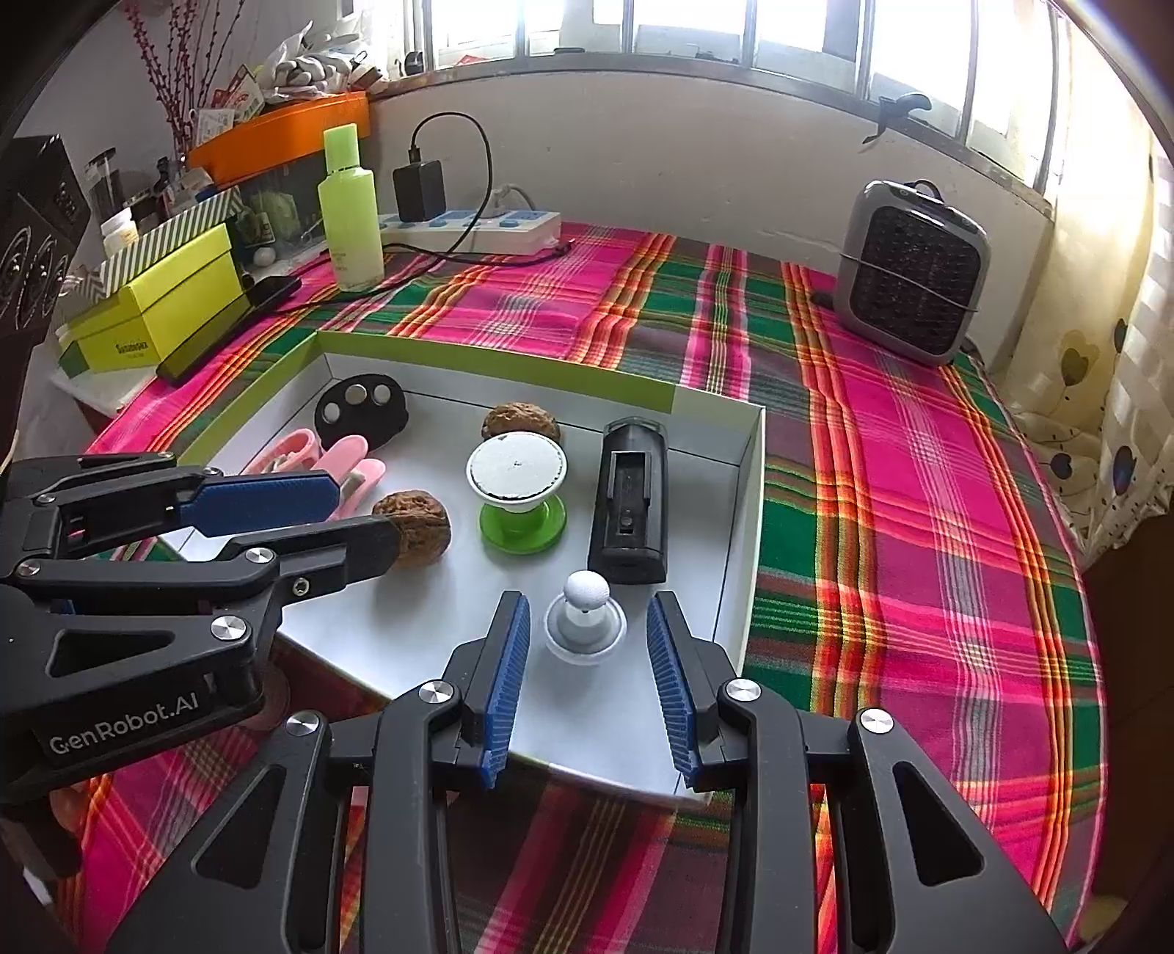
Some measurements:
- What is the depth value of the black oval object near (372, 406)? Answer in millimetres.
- 193 millimetres.
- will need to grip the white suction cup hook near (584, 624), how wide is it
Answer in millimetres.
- 23 millimetres.
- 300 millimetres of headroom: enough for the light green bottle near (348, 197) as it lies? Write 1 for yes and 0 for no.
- 1
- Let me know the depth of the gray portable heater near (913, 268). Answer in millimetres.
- 232 millimetres.
